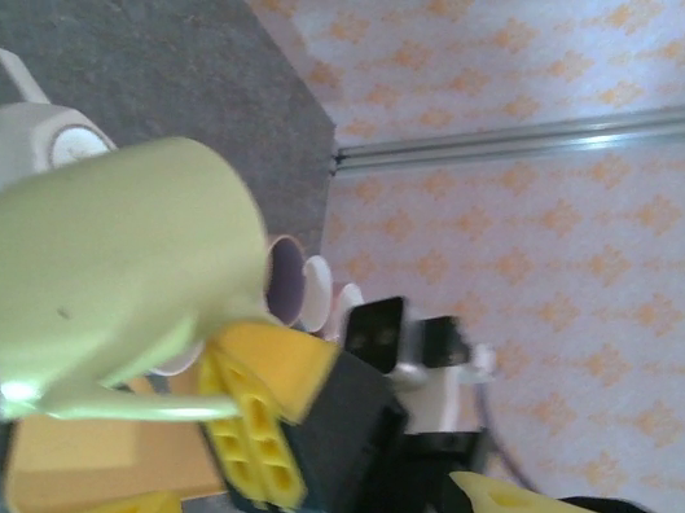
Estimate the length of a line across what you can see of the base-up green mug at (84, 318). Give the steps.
True size ≈ 7.8 cm
Edge pixels: (72, 166), (93, 417)
Size in pixels = √((93 - 72)² + (417 - 166)²) = 252 px
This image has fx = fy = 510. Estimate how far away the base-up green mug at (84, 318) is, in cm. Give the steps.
Depth = focal length · true size / size in pixels = 510 · 7.8 / 252 = 15.8 cm
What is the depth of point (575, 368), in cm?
69.5
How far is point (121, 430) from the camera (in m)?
0.451
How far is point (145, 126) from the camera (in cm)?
46.8
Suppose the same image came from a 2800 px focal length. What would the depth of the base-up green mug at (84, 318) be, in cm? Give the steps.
Depth = focal length · true size / size in pixels = 2800 · 7.8 / 252 = 86.7 cm
